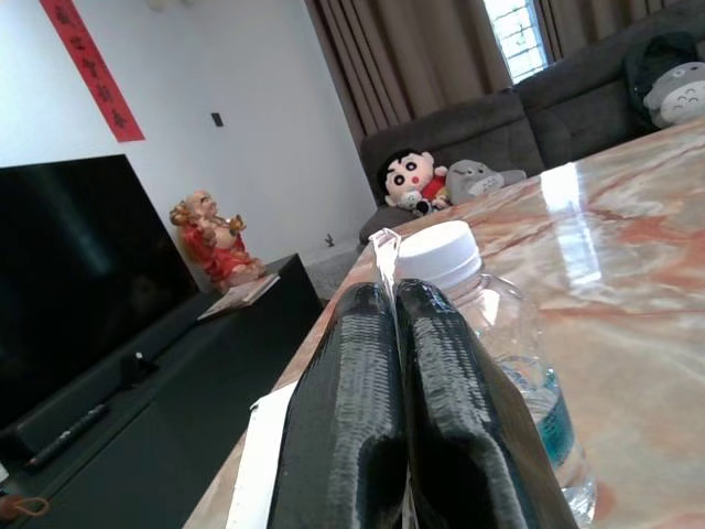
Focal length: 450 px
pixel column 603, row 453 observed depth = 21.4 cm
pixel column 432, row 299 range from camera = 8.0 cm
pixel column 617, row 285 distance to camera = 34.6 cm
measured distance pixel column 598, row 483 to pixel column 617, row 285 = 19.0 cm
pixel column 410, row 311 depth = 7.7 cm
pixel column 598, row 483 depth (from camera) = 20.2 cm
